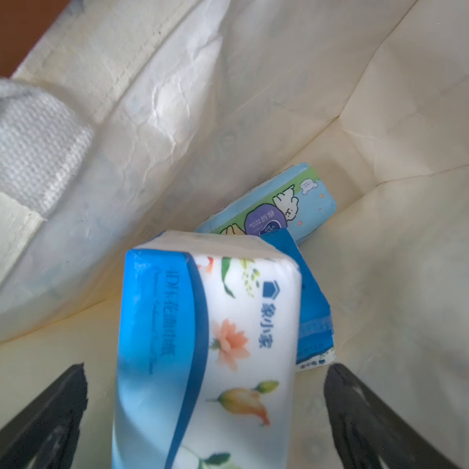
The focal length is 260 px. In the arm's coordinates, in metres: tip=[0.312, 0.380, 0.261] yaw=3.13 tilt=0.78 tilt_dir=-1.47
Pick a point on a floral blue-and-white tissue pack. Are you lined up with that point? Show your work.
Floral blue-and-white tissue pack: pixel (205, 344)
Where the gripper would land if lowered vertically: (208, 380)
Gap right in the image ≈ 0.000 m
Gap up in the image ≈ 0.011 m
Image right, in the arm's axes = (cos(yaw), sin(yaw)) = (cos(3.13), sin(3.13)) = (-1.000, 0.012)
Image up, in the arm's axes = (-sin(yaw), cos(yaw)) = (-0.012, -1.000)
Move = gap right · image right + gap up · image up = 0.000 · (-1.000, 0.012) + 0.011 · (-0.012, -1.000) = (0.000, -0.011) m
Target = tip + move = (0.312, 0.380) + (0.000, -0.011) = (0.312, 0.369) m
Length of the move = √(0.000² + (-0.011)²) = 0.011 m
Lined up (within 0.02 m)? 0.011 < 0.02, so yes
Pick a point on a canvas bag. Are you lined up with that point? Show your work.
Canvas bag: pixel (409, 122)
Where the gripper would land if lowered vertically: (208, 380)
Gap right in the image ≈ 0.176 m
Gap up in the image ≈ 0.187 m
Image right, in the arm's axes = (cos(yaw), sin(yaw)) = (cos(3.13), sin(3.13)) = (-1.000, 0.012)
Image up, in the arm's axes = (-sin(yaw), cos(yaw)) = (-0.012, -1.000)
Move = gap right · image right + gap up · image up = 0.176 · (-1.000, 0.012) + 0.187 · (-0.012, -1.000) = (-0.178, -0.185) m
Target = tip + move = (0.312, 0.380) + (-0.178, -0.185) = (0.134, 0.195) m
Length of the move = √((-0.178)² + (-0.185)²) = 0.257 m
Lined up (within 0.02 m)? 0.257 ≥ 0.02, so no
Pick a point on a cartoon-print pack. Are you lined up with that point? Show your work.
Cartoon-print pack: pixel (278, 208)
Where the gripper would land if lowered vertically: (208, 380)
Gap right in the image ≈ 0.054 m
Gap up in the image ≈ 0.123 m
Image right, in the arm's axes = (cos(yaw), sin(yaw)) = (cos(3.13), sin(3.13)) = (-1.000, 0.012)
Image up, in the arm's axes = (-sin(yaw), cos(yaw)) = (-0.012, -1.000)
Move = gap right · image right + gap up · image up = 0.054 · (-1.000, 0.012) + 0.123 · (-0.012, -1.000) = (-0.055, -0.122) m
Target = tip + move = (0.312, 0.380) + (-0.055, -0.122) = (0.257, 0.258) m
Length of the move = √((-0.055)² + (-0.122)²) = 0.134 m
Lined up (within 0.02 m)? 0.134 ≥ 0.02, so no
